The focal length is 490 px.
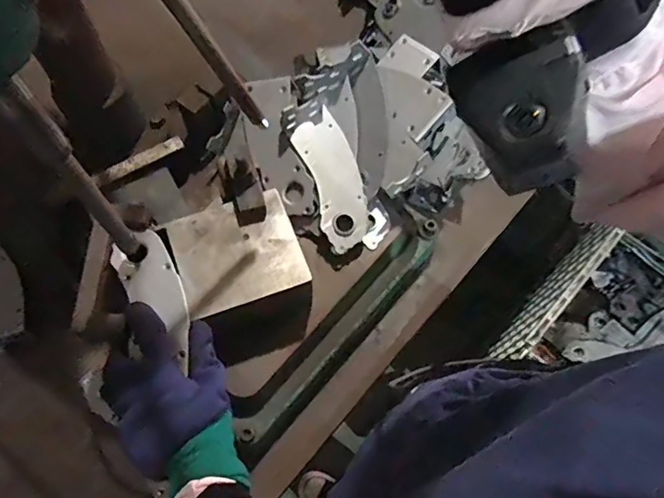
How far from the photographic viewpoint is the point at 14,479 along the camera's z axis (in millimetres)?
518

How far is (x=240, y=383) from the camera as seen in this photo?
0.519 metres

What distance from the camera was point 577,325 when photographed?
121.3 cm

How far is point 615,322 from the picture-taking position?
120.5 cm

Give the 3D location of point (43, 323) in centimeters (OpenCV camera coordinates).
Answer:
(-36.7, 9.5, 58.2)

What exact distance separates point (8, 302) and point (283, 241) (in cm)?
37.8

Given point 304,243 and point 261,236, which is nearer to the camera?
point 261,236

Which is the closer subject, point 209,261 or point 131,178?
point 209,261

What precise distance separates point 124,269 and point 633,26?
44.9 cm

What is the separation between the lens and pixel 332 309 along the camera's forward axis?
57.2 cm

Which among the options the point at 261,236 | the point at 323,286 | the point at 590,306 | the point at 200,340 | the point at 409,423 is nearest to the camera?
the point at 409,423

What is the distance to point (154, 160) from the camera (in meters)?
0.588

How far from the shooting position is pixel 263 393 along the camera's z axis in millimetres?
528

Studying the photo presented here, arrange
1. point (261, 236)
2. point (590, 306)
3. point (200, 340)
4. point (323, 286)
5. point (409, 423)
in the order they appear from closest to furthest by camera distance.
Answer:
point (409, 423) → point (200, 340) → point (261, 236) → point (323, 286) → point (590, 306)

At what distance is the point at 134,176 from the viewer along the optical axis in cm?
57.9

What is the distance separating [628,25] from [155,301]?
421 mm

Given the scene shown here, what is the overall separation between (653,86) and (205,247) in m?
0.402

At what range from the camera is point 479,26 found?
0.158 m

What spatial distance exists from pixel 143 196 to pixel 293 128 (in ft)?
0.652

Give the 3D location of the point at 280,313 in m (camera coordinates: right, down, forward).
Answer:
(-0.061, 0.076, 0.549)

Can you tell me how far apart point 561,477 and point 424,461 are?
0.163 m

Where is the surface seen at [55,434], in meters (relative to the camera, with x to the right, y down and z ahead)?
(-0.333, 0.222, 0.539)

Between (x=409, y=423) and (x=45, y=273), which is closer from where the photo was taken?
(x=409, y=423)
